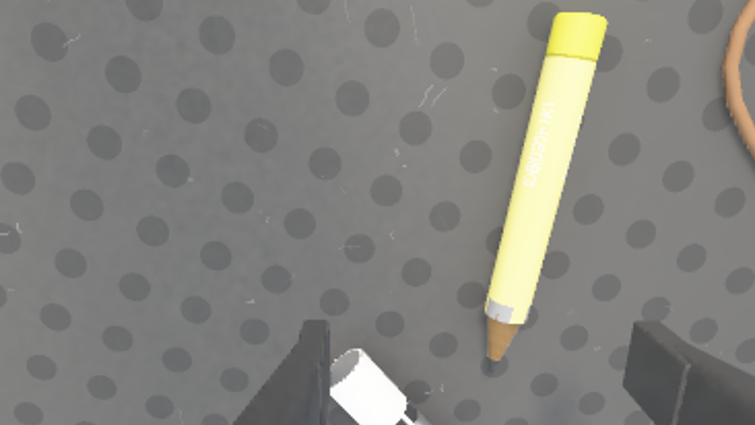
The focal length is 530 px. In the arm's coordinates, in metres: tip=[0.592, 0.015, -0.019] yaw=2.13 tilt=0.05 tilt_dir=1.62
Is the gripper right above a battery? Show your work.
Battery: at (395, 423)
Going straight down, the gripper lands at: (438, 272)
Gap right in the image ≈ -0.018 m
Gap up in the image ≈ -0.055 m
Image right, in the arm's axes = (cos(yaw), sin(yaw)) = (cos(2.13), sin(2.13)) = (-0.531, 0.848)
Image up, in the arm's axes = (-sin(yaw), cos(yaw)) = (-0.848, -0.531)
Move = gap right × image right + gap up × image up = -0.018 × (-0.531, 0.848) + (-0.055) × (-0.848, -0.531) = (0.056, 0.014) m
New position = tip + move = (0.592, 0.015) + (0.056, 0.014) = (0.648, 0.029) m
Distance to move = √(0.056² + 0.014²) = 0.058 m
Lined up (within 0.02 m)? 0.058 ≥ 0.02, so no
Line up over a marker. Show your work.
Marker: at (541, 172)
Going straight down, the gripper lands at: (438, 272)
Gap right in the image ≈ 0.030 m
Gap up in the image ≈ 0.042 m
Image right, in the arm's axes = (cos(yaw), sin(yaw)) = (cos(2.13), sin(2.13)) = (-0.531, 0.848)
Image up, in the arm's axes = (-sin(yaw), cos(yaw)) = (-0.848, -0.531)
Move = gap right × image right + gap up × image up = 0.030 × (-0.531, 0.848) + 0.042 × (-0.848, -0.531) = (-0.052, 0.003) m
New position = tip + move = (0.592, 0.015) + (-0.052, 0.003) = (0.540, 0.018) m
Distance to move = √((-0.052)² + 0.003²) = 0.052 m
Lined up before moving (within 0.02 m)? 0.052 ≥ 0.02, so no
